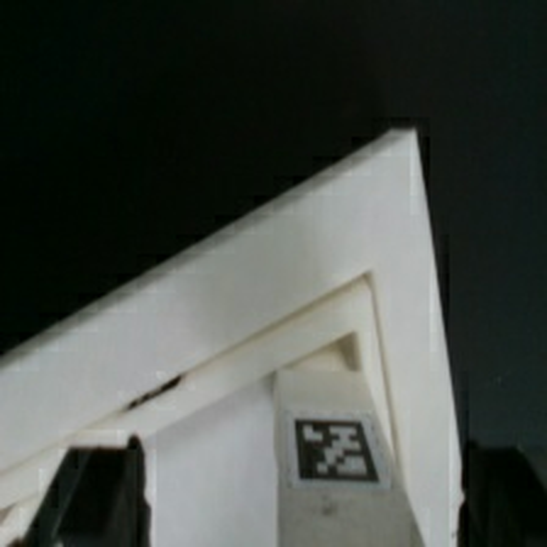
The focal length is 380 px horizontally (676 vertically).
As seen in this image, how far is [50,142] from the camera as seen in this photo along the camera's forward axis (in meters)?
0.15

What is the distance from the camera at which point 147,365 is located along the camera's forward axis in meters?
0.13

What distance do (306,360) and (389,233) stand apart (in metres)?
0.04

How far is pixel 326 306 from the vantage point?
0.424 feet

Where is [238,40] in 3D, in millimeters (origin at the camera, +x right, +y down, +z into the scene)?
(-15, -49, 146)

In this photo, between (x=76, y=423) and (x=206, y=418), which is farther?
(x=206, y=418)

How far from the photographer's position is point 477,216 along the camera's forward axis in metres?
0.15

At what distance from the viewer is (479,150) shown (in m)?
0.15

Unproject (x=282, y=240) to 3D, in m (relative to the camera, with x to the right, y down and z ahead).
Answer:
(0.002, -0.005, 0.126)

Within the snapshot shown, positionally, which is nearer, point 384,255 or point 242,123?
point 384,255

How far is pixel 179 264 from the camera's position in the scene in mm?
130

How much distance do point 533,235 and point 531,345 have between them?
0.03 meters

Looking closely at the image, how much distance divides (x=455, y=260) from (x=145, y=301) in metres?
0.12

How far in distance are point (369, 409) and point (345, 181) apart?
0.134ft

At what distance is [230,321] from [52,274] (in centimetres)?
8.0

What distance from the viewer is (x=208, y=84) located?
0.15m

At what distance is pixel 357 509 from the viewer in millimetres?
89

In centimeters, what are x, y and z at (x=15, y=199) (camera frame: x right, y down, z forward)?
(-10.4, -1.6, 15.3)

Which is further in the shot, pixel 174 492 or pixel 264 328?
pixel 174 492

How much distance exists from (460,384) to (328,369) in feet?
0.21

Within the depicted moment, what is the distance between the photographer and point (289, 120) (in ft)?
0.49
